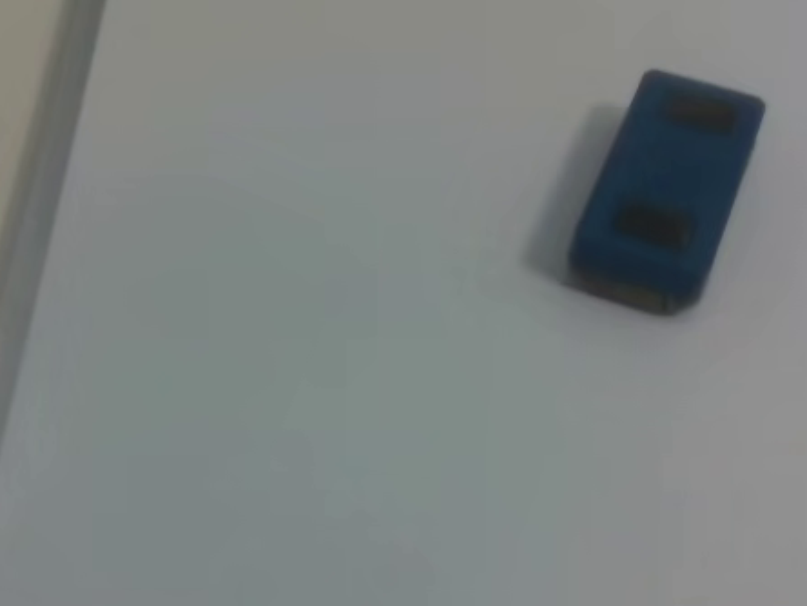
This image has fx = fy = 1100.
How broad is the eraser @ x=666, y=187? Round it. Spell it out.
five centimetres
